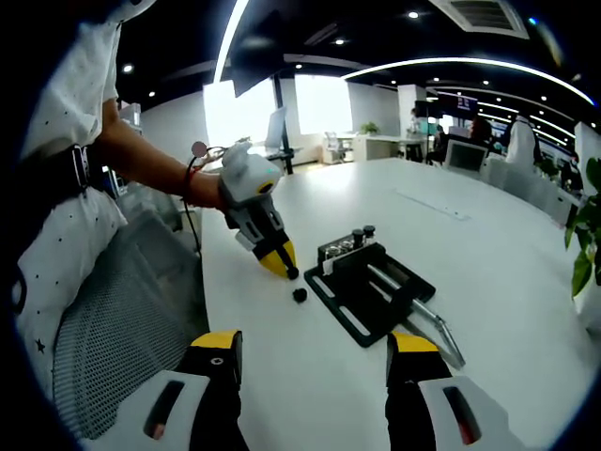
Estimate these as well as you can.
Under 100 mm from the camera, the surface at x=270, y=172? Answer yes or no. no
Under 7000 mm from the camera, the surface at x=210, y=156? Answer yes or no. yes
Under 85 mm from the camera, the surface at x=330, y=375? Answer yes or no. no
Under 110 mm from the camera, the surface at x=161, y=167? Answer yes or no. no
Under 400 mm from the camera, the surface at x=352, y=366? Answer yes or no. yes
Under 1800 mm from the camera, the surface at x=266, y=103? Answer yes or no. no
